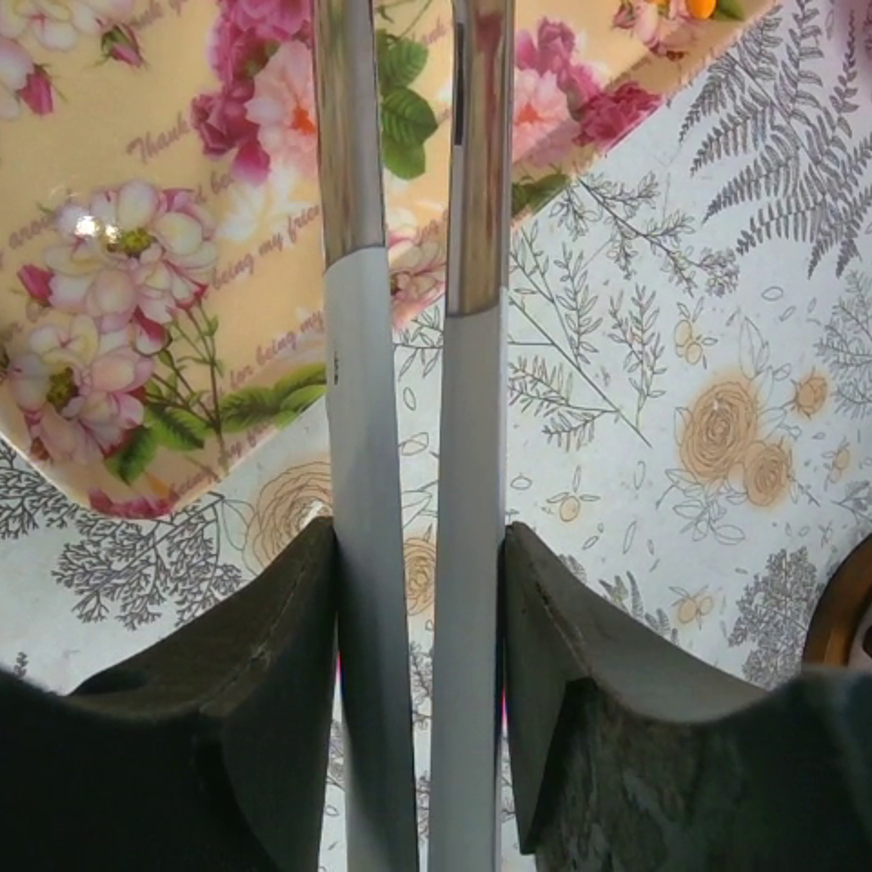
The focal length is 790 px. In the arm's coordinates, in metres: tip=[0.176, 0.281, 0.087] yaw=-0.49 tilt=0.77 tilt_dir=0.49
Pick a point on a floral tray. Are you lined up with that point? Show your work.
Floral tray: pixel (29, 162)
Spot straight below the gripper: (421, 541)
Error right in the image: about -0.056 m
Error up in the image: about 0.072 m
Image right, in the arm's axes = (cos(yaw), sin(yaw)) = (cos(-0.49), sin(-0.49)) = (0.882, -0.471)
Image up, in the arm's axes = (-sin(yaw), cos(yaw)) = (0.471, 0.882)
Move = error right * image right + error up * image up = -0.056 * (0.882, -0.471) + 0.072 * (0.471, 0.882) = (-0.015, 0.090) m
New position = tip + move = (0.176, 0.281) + (-0.015, 0.090) = (0.161, 0.371) m
Length of the move = sqrt((-0.015)^2 + 0.090^2) = 0.091 m
Lined up (within 0.02 m)? 0.091 >= 0.02, so no
